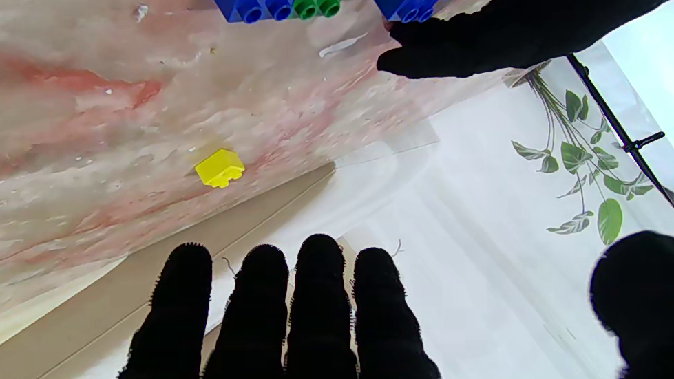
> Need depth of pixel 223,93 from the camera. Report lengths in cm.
24.4 centimetres from the camera.
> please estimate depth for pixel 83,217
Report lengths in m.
I'd say 0.294 metres.
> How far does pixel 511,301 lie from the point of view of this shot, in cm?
I'd estimate 67.5 centimetres.
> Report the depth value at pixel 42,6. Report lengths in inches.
Roughly 4.9 inches.
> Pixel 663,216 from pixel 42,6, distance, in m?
The distance is about 1.174 metres.
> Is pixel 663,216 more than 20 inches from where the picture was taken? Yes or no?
yes
